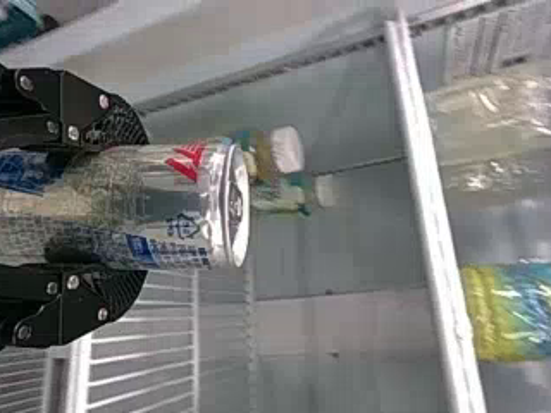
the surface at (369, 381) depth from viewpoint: 53 cm.
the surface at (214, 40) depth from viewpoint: 30 cm.
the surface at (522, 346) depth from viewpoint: 24 cm.
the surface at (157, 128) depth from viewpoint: 43 cm.
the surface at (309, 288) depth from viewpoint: 60 cm.
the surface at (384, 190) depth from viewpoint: 58 cm.
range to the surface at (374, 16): 29 cm.
